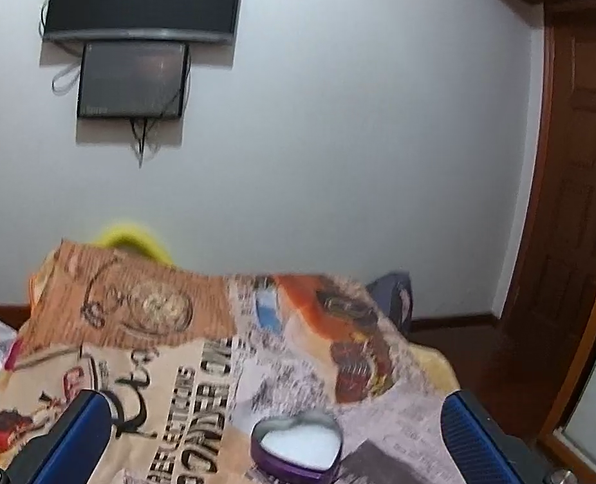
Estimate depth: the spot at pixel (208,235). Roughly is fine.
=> around 1.6 meters
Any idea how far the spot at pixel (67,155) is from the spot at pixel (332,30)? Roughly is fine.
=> around 1.2 meters
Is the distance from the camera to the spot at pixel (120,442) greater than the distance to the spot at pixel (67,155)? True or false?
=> false
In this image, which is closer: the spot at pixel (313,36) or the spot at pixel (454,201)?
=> the spot at pixel (313,36)
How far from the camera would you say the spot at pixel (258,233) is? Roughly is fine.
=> around 1.6 meters
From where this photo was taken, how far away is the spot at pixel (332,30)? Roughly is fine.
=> around 1.5 meters
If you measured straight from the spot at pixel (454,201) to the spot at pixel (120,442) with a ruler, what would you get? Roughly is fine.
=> around 1.9 meters
